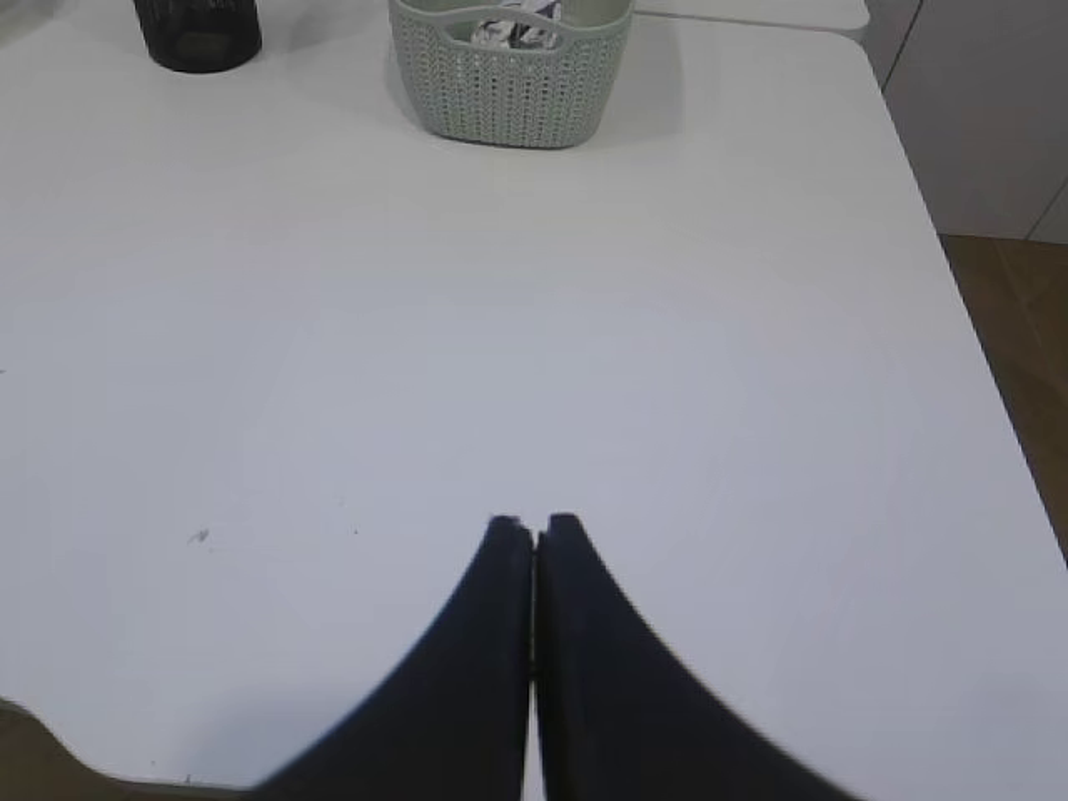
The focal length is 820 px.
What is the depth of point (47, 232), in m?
0.467
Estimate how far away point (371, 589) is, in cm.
34.5
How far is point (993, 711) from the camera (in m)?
0.330
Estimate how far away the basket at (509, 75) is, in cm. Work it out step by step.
Real size ≈ 13.7 cm
Edge pixels: (401, 75), (616, 75)
Apparent size = 616 - 401 = 215 px
Depth = focal length · real size / apparent size = 820 · 13.7 / 215 = 52.3 cm
